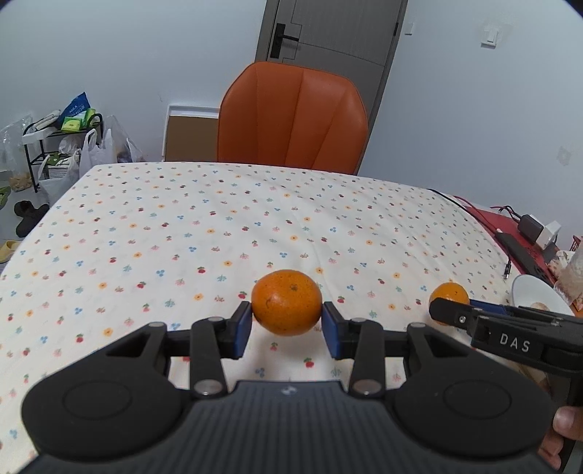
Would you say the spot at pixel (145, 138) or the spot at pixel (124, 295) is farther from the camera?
spot at pixel (145, 138)
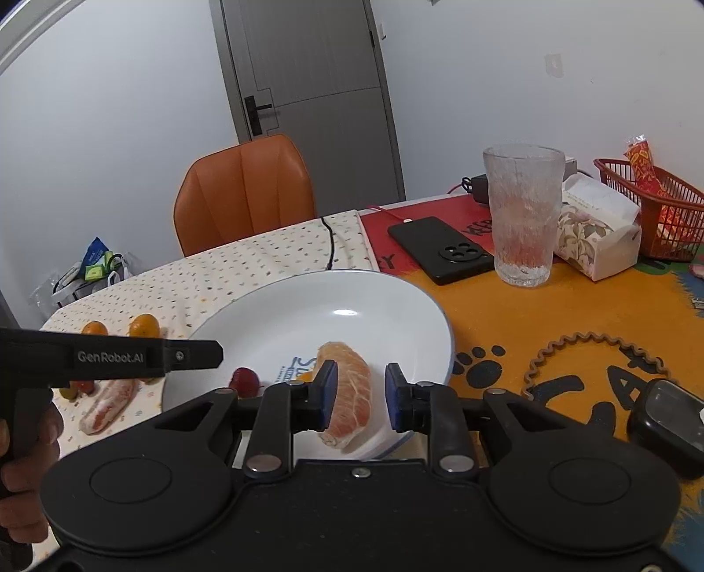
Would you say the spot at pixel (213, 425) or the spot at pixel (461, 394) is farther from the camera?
spot at pixel (461, 394)
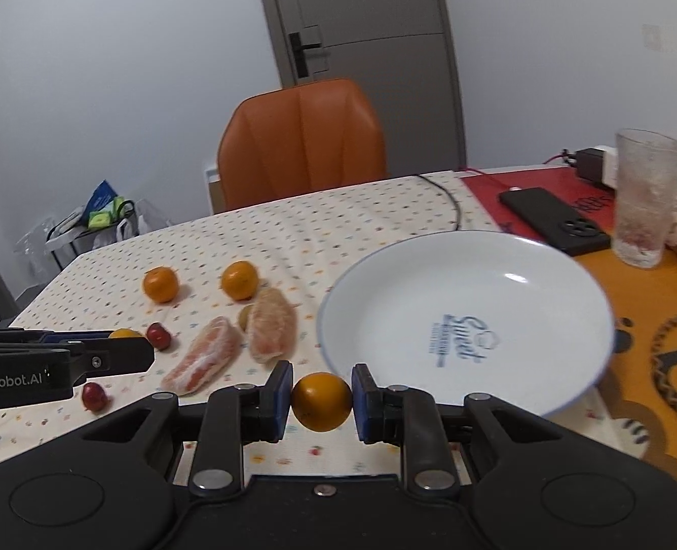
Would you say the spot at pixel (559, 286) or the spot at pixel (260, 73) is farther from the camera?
spot at pixel (260, 73)
